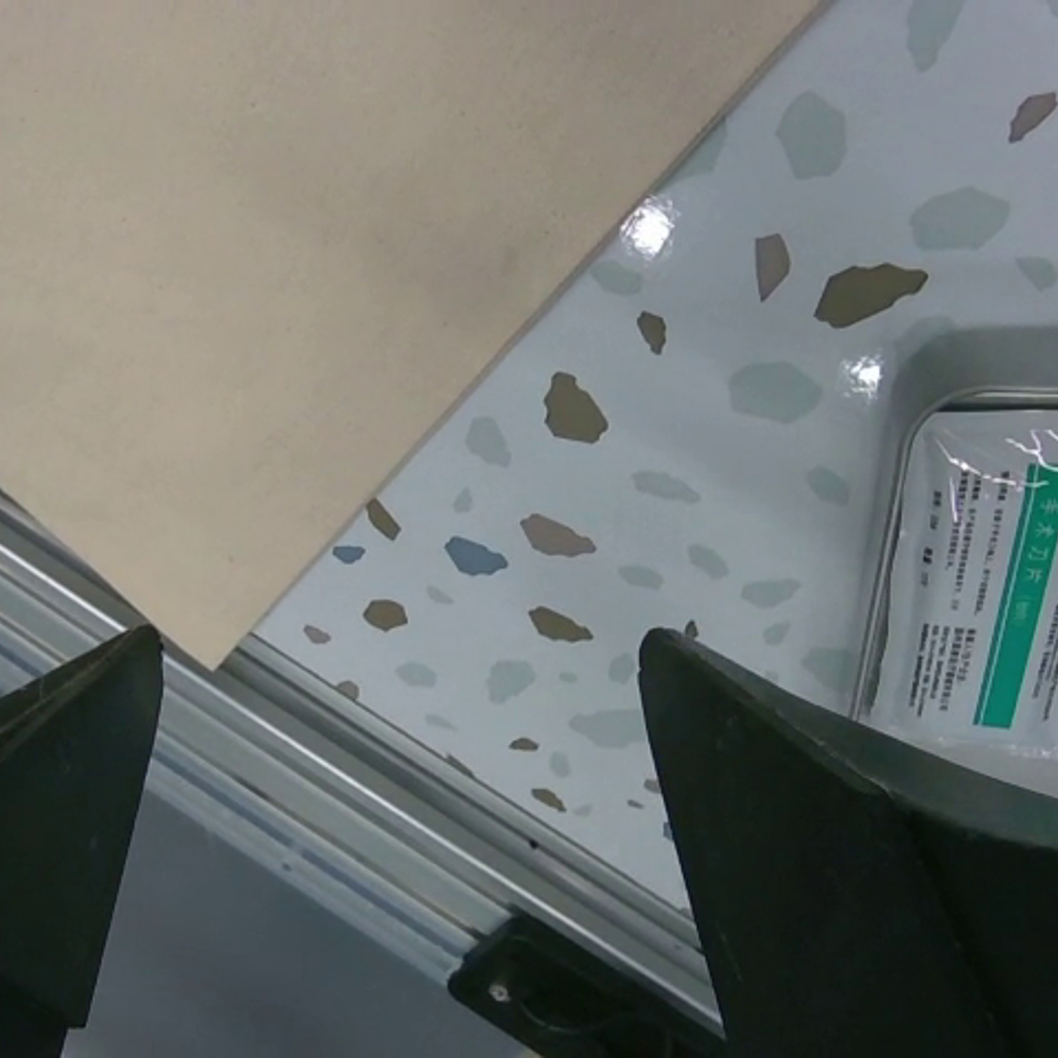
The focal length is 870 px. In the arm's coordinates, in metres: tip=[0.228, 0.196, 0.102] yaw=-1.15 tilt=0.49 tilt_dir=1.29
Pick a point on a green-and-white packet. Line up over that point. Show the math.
Green-and-white packet: at (1008, 598)
Where the gripper would land: (543, 429)
Error right in the picture ≈ 0.111 m
Error up in the picture ≈ -0.018 m
Picture right, in the arm's axes = (cos(yaw), sin(yaw)) = (cos(-1.15), sin(-1.15)) = (0.408, -0.913)
Picture up, in the arm's axes = (-sin(yaw), cos(yaw)) = (0.913, 0.408)
Move = error right × picture right + error up × picture up = 0.111 × (0.408, -0.913) + (-0.018) × (0.913, 0.408) = (0.029, -0.109) m
Target = tip + move = (0.228, 0.196) + (0.029, -0.109) = (0.257, 0.087) m
Length of the move = √(0.029² + (-0.109)²) = 0.113 m
Lined up before moving (within 0.02 m)? 0.113 ≥ 0.02, so no
